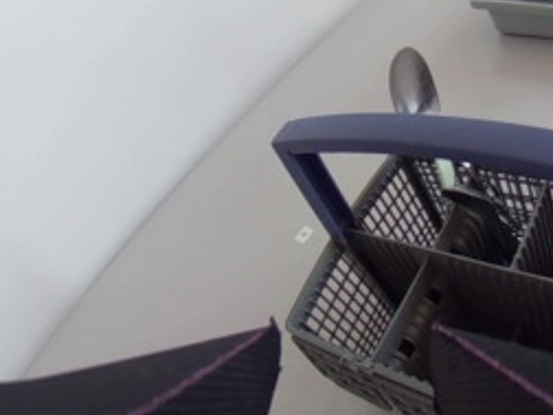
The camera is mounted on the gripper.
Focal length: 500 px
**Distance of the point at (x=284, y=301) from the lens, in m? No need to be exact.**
0.46 m

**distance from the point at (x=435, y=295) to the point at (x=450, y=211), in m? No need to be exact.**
0.05 m

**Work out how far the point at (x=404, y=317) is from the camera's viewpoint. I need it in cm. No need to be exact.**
26 cm

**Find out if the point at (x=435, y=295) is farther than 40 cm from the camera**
No

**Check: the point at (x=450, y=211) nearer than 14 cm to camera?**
No

